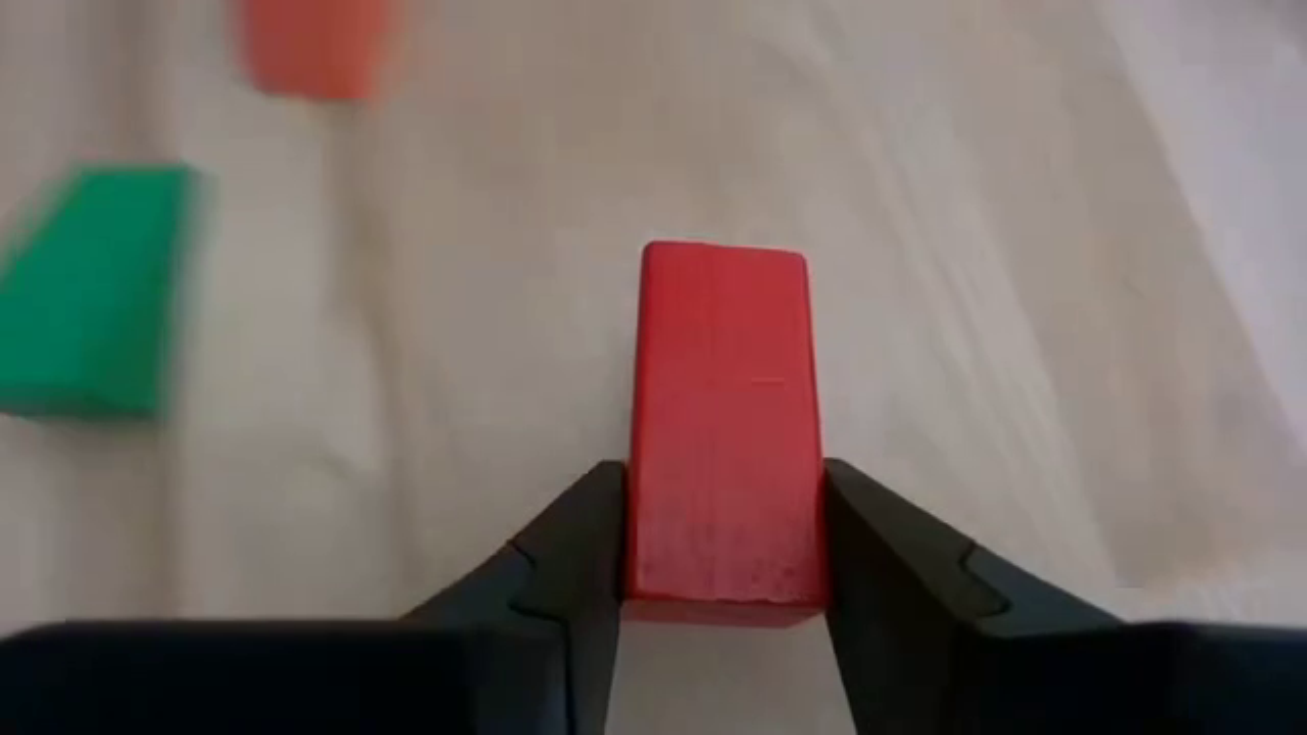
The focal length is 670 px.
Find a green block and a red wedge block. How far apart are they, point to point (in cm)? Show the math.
Green block: at (88, 274), depth ≈ 13.5 cm
Red wedge block: at (311, 39), depth ≈ 15.2 cm
Gap across the image ≈ 6.7 cm
Depth gap = 15.2 − 13.5 = 1.7 cm
Distance = √(gap across the image² + depth gap²) = √(6.7² + 1.7²) = 6.9 cm
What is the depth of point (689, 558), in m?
0.086
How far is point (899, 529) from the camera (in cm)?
7.9
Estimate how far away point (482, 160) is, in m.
0.154
